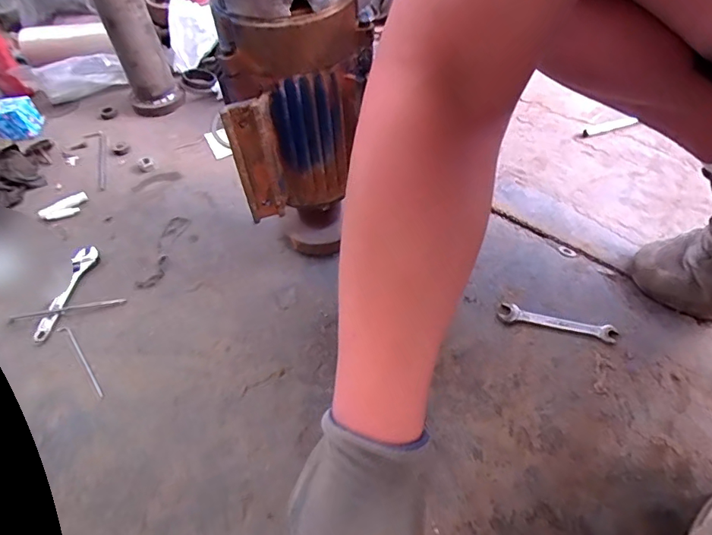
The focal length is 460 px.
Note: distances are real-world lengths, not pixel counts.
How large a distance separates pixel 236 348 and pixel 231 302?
70 mm

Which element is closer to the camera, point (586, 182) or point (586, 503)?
point (586, 503)

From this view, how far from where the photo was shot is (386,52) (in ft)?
0.826

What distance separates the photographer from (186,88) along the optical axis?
900 millimetres

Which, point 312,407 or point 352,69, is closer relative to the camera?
point 352,69

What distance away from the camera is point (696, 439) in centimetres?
46.8

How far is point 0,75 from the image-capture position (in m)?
0.961

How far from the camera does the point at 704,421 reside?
0.479 meters

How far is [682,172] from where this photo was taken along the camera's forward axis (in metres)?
0.731

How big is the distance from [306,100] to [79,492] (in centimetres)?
44.4

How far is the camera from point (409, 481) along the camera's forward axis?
31.0cm

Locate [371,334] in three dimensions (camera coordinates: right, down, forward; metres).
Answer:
(0.010, 0.043, 0.293)

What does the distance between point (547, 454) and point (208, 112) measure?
79.5 centimetres

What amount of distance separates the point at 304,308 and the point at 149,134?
0.500 metres

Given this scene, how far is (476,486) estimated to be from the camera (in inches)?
17.63

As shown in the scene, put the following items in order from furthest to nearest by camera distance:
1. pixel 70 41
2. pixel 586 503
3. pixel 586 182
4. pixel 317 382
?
pixel 70 41 > pixel 586 182 > pixel 317 382 > pixel 586 503

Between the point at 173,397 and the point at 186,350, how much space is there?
0.195ft

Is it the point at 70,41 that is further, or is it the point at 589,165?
the point at 70,41

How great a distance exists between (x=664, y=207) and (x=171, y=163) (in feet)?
2.589

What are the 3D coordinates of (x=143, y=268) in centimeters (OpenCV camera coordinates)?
(-29.4, 0.2, 63.7)

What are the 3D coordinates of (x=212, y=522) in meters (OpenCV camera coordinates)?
(-0.136, 0.243, 0.440)

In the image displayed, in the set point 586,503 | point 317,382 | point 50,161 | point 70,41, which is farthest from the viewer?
point 70,41

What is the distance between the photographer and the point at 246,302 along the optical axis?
1.964 ft
